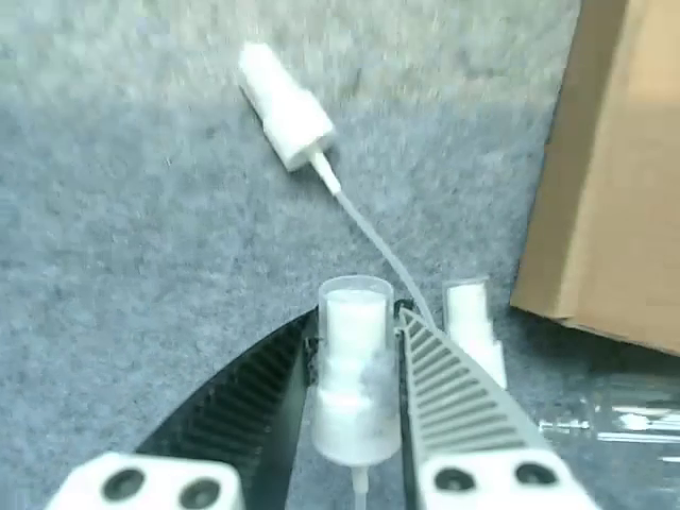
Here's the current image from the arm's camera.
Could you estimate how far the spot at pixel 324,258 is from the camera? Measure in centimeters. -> It's about 18.8cm away.
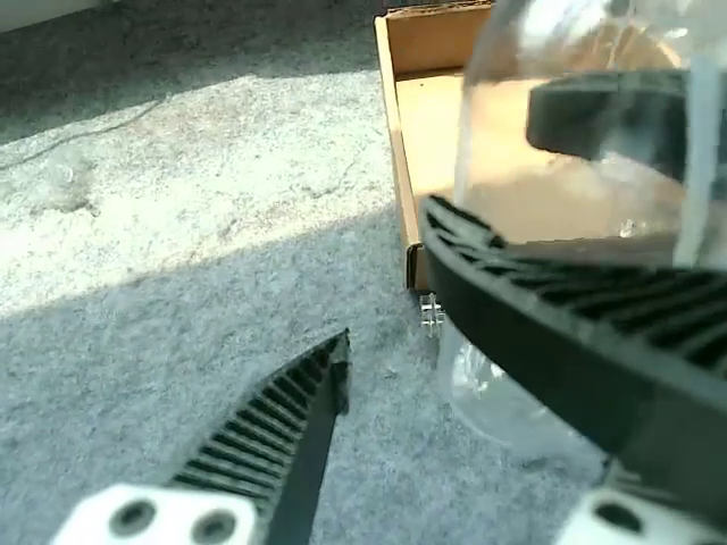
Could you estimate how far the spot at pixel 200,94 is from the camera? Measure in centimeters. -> It's about 32.1cm away.
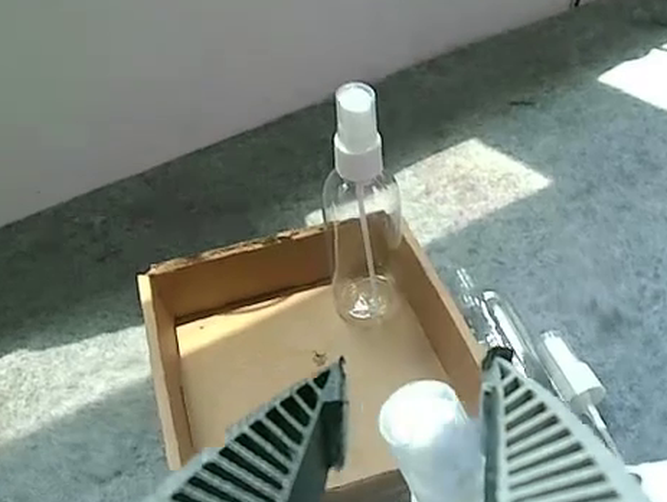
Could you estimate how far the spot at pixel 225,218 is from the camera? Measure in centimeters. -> It's about 45.2cm away.
